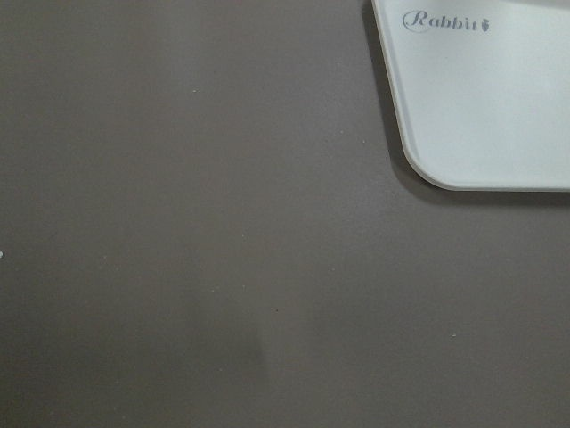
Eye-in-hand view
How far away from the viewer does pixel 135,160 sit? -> Pixel 135,160 sits about 26.6 centimetres away.
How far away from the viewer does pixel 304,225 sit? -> Pixel 304,225 sits about 26.7 centimetres away.
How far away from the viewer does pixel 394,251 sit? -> Pixel 394,251 sits about 27.0 centimetres away.
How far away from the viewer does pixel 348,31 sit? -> Pixel 348,31 sits about 34.6 centimetres away.
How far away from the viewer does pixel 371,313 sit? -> Pixel 371,313 sits about 25.1 centimetres away.
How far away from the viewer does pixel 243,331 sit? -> Pixel 243,331 sits about 23.4 centimetres away.
